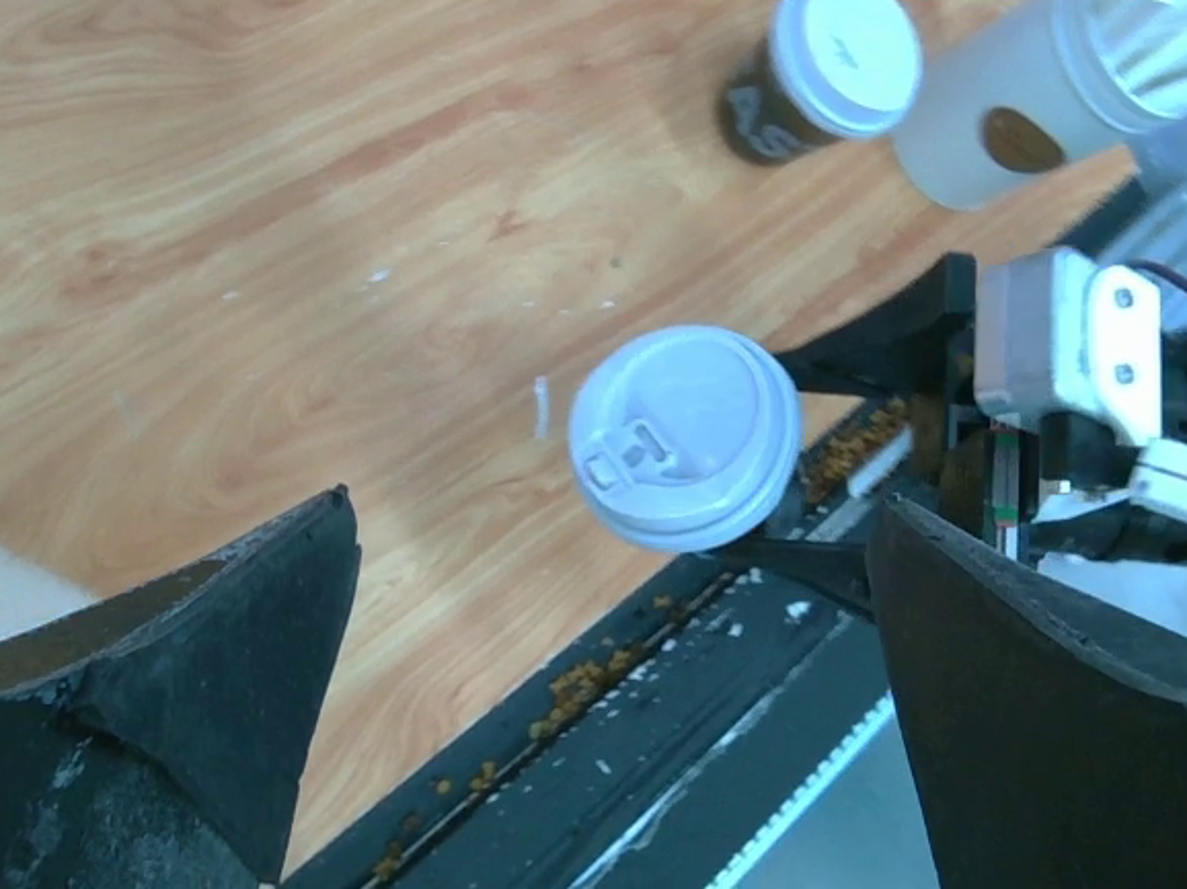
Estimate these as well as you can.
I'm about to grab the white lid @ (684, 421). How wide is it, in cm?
8.7cm
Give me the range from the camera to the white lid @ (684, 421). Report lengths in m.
Maybe 0.332m.
